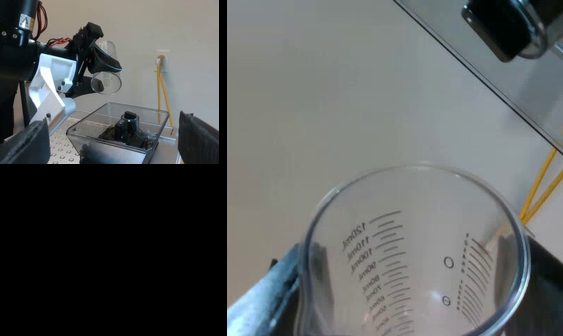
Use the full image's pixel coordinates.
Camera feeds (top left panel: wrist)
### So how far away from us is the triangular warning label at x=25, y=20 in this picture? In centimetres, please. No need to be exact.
The triangular warning label at x=25, y=20 is at a depth of 27 cm.

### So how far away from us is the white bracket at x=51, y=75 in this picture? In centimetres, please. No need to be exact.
The white bracket at x=51, y=75 is at a depth of 29 cm.

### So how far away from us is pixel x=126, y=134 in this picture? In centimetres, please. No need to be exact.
Pixel x=126, y=134 is at a depth of 39 cm.

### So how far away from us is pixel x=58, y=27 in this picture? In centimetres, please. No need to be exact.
Pixel x=58, y=27 is at a depth of 129 cm.

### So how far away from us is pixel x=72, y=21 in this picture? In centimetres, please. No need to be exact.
Pixel x=72, y=21 is at a depth of 124 cm.

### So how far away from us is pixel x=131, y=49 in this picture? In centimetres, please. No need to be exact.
Pixel x=131, y=49 is at a depth of 115 cm.

